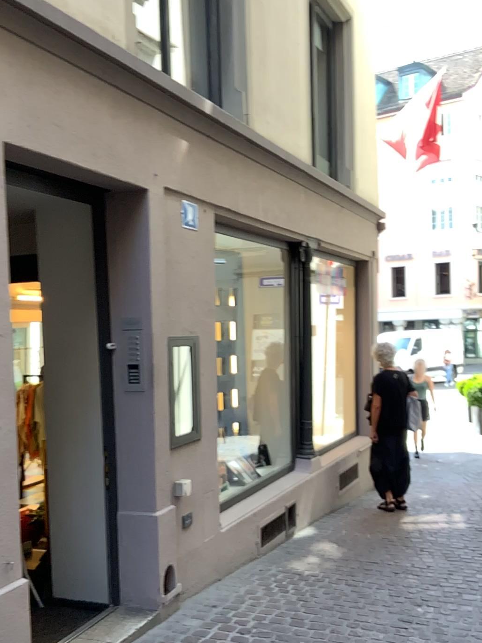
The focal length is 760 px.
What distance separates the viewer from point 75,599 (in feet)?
14.4

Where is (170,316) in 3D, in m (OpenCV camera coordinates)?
(-0.40, -0.03, 4.40)

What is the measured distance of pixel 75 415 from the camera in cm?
441

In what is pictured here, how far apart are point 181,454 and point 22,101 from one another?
2.19 meters

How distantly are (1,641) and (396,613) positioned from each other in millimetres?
2249

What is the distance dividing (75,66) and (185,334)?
1675 mm

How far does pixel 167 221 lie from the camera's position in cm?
437

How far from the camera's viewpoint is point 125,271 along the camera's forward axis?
4.18 meters

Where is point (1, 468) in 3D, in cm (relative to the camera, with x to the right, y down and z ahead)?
(-94, 58, 297)

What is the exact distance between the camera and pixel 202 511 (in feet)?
15.2

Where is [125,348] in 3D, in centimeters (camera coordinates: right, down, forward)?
(-64, 15, 419)

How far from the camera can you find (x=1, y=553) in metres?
2.94

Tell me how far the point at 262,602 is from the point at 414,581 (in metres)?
1.07

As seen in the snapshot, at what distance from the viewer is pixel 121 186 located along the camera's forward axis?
397cm

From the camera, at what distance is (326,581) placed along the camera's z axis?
4710 millimetres

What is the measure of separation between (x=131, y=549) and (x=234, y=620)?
26.6 inches

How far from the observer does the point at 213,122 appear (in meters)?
4.86
